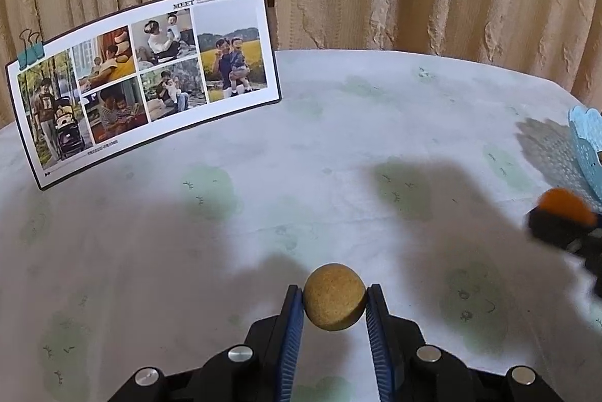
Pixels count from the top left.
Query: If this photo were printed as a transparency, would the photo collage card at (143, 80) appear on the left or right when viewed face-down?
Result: right
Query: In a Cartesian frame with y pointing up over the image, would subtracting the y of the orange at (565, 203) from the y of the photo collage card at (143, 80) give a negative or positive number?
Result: positive
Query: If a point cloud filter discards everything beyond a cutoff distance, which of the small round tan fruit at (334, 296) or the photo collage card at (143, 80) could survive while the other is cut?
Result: the small round tan fruit
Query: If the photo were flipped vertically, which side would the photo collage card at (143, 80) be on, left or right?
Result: left
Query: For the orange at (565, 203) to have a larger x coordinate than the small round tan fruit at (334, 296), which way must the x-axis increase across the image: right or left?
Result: right
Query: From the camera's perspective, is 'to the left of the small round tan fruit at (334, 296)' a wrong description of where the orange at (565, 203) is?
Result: yes
